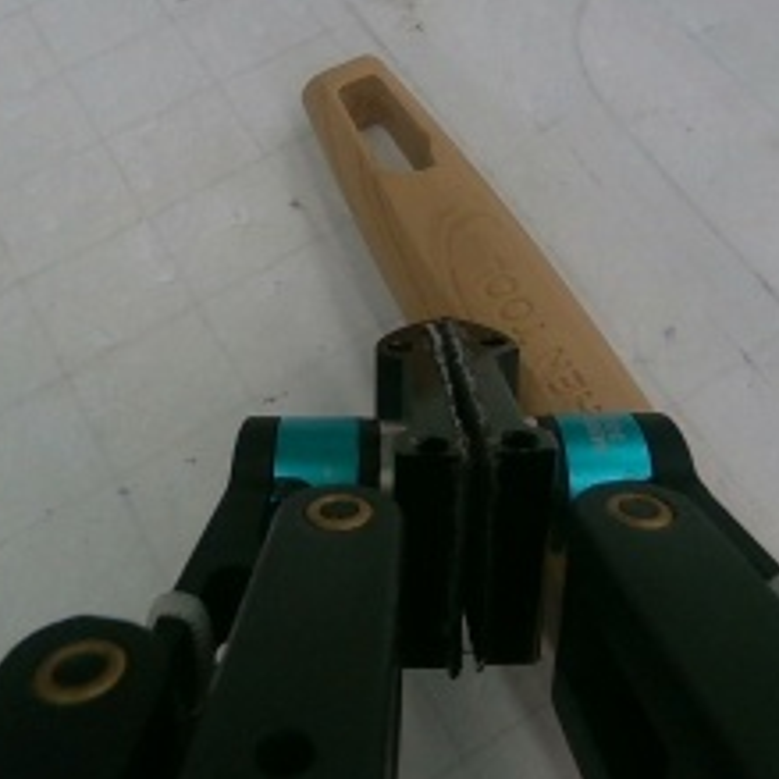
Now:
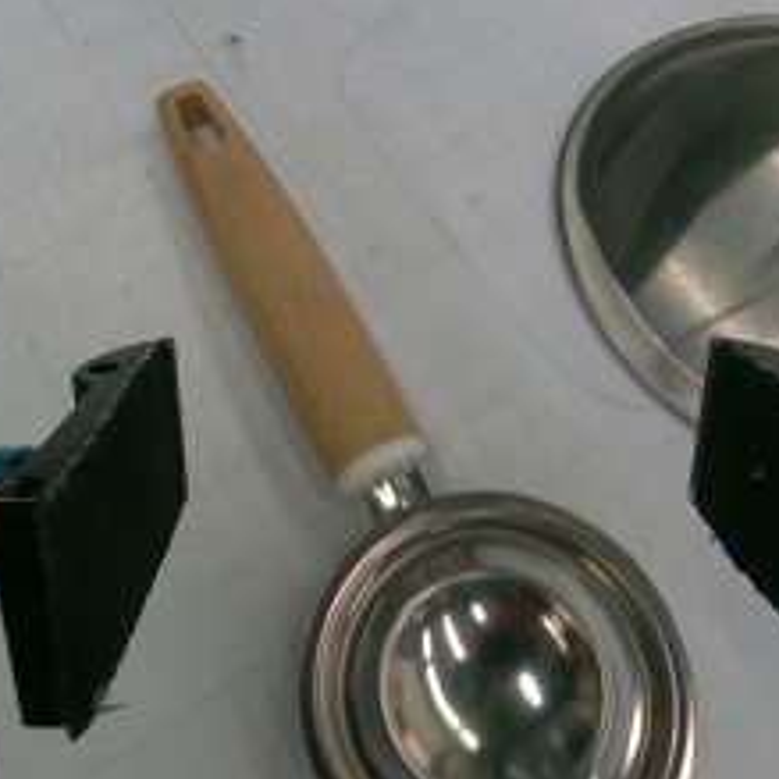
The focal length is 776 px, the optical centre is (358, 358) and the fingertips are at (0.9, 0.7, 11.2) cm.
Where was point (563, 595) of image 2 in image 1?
out of view
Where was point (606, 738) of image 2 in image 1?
out of view
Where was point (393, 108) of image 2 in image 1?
[666, 93]
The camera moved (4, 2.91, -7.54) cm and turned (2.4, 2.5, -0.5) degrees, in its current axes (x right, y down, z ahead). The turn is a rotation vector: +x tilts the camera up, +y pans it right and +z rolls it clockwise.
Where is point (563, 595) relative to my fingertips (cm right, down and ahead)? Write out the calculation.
Same point in image 1: out of view, so can't triangulate
Depth ≈ 15.0 cm
Right of the camera = (x − centre x) × depth / focal length = (563 − 358) × 15.0 / 776 = 4.0 cm
Down from the camera = (y − centre y) × depth / focal length = (595 − 358) × 15.0 / 776 = 4.6 cm
From the fingertips = (right, down, depth) − fingertips = (4.0, 4.6, 15.0) − (0.9, 0.7, 11.2) = (3.1, 3.9, 3.8) cm
Would closing now pinch that exact spot? no
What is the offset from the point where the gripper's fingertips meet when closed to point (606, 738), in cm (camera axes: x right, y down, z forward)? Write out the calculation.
Same point in image 1: out of view, so can't triangulate
Depth ≈ 14.1 cm
Right of the camera = (x − centre x) × depth / focal length = (606 − 358) × 14.1 / 776 = 4.5 cm
Down from the camera = (y − centre y) × depth / focal length = (738 − 358) × 14.1 / 776 = 6.9 cm
From the fingertips = (right, down, depth) − fingertips = (4.5, 6.9, 14.1) − (0.9, 0.7, 11.2) = (3.6, 6.2, 2.9) cm
Would closing now pinch that exact spot? no
